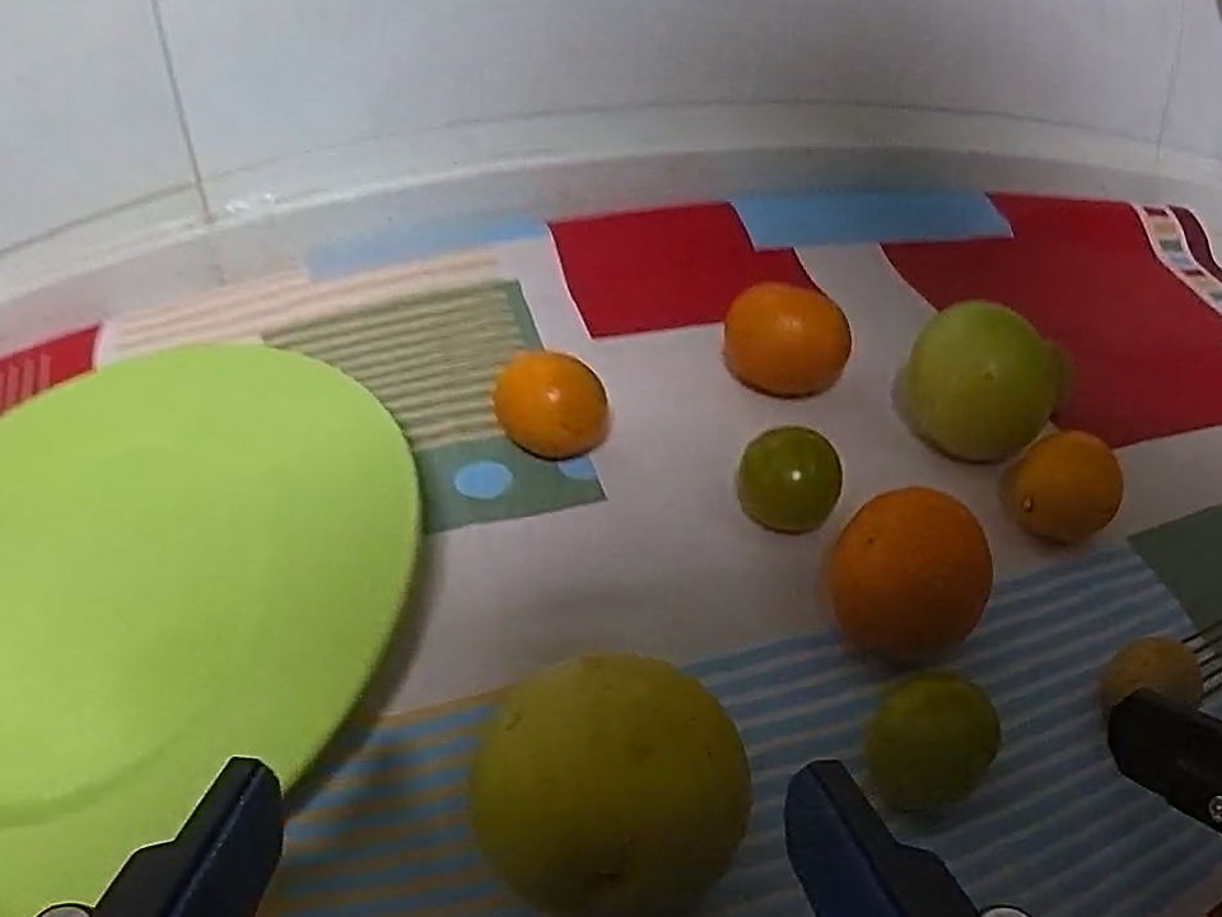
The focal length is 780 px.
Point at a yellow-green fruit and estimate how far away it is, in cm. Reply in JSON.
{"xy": [609, 768], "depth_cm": 11.7}
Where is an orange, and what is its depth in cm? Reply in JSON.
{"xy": [906, 567], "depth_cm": 15.5}
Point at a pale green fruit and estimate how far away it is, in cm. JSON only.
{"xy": [984, 383], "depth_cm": 19.8}
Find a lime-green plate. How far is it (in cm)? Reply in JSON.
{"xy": [163, 567], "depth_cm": 21.1}
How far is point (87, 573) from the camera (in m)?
0.212
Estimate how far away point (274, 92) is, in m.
0.277
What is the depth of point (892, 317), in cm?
28.5
